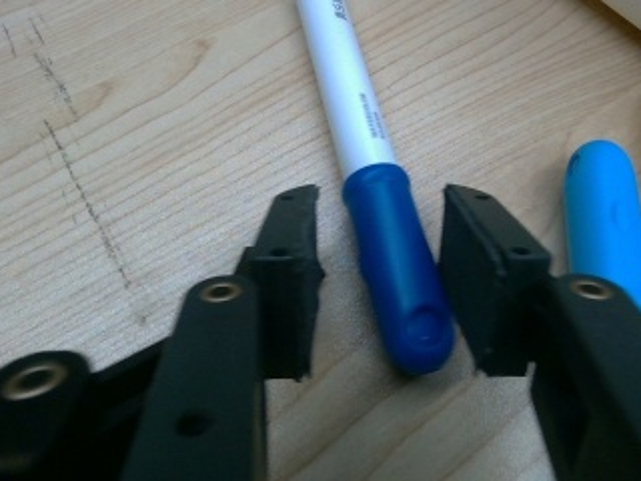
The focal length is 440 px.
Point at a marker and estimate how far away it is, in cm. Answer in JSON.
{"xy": [397, 261], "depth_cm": 9.7}
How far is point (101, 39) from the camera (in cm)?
14.5
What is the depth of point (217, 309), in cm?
6.7
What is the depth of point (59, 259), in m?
0.111
